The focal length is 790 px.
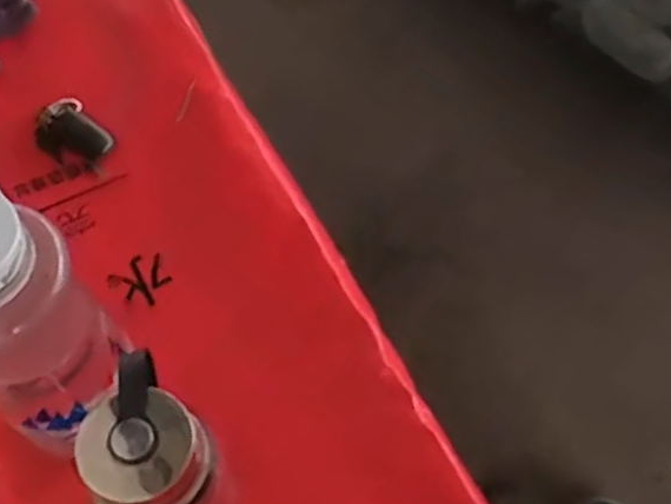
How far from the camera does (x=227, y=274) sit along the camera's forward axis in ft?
2.26

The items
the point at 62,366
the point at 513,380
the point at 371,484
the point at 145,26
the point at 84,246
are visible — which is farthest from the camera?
the point at 513,380

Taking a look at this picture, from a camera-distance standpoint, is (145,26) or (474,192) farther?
(474,192)

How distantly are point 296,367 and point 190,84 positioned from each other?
31.7cm

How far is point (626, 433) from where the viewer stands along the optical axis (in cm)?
162.3

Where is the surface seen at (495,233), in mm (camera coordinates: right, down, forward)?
(337, -38, 1670)

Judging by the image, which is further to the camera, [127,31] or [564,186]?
[564,186]

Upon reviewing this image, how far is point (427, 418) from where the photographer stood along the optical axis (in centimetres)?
61.4

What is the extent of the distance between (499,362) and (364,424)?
1.16 m

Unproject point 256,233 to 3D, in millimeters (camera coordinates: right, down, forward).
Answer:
(-70, -16, 699)

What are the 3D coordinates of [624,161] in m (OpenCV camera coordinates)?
(0.546, -0.169, 1.499)

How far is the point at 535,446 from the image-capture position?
1692 millimetres

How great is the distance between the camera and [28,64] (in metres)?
0.82

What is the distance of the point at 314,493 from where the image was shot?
583 millimetres

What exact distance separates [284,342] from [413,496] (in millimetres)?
169

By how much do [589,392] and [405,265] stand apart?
466 millimetres

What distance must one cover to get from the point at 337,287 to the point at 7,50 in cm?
43.6

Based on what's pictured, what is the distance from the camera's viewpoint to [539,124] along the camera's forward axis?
1.61 meters

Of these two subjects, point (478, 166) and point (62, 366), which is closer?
point (62, 366)

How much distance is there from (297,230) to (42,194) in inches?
9.26

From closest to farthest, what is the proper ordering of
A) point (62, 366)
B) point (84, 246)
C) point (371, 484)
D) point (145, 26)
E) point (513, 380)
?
point (62, 366)
point (371, 484)
point (84, 246)
point (145, 26)
point (513, 380)

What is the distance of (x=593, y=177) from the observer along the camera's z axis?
1539mm

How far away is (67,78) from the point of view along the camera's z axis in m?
0.81
